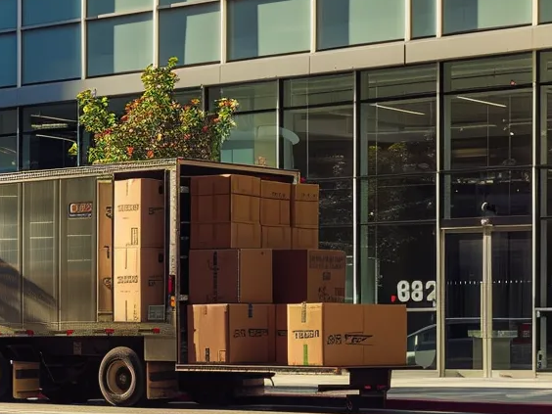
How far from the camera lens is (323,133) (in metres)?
32.4

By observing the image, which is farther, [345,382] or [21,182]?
[345,382]

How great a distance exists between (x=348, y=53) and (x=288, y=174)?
820cm

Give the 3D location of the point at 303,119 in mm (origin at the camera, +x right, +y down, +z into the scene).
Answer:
(549, -1711, 32729)

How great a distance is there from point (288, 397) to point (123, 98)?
1193 centimetres

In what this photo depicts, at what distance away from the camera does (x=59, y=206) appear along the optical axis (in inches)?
936

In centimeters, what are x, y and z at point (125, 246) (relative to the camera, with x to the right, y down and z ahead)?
(-207, 54, 2299)

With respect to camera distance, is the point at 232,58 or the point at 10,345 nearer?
the point at 10,345

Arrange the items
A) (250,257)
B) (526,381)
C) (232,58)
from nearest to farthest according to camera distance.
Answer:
(250,257), (526,381), (232,58)

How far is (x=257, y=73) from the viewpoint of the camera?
1296 inches

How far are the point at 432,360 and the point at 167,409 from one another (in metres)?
9.23

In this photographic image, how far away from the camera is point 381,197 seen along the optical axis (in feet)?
103

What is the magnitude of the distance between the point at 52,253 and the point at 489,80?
993 cm

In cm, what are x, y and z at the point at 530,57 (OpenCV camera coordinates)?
(453, -266, 2955)

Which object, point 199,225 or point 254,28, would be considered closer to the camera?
point 199,225

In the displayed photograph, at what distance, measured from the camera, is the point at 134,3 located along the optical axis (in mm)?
35043

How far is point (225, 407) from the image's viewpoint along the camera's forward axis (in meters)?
23.4

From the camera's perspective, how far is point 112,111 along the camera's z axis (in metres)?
35.2

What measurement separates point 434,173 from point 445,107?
4.10 ft

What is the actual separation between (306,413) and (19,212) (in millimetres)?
5441

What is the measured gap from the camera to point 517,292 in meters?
29.7

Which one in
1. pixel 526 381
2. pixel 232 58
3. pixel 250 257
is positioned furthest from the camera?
pixel 232 58

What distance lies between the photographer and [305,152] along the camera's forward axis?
32746 mm
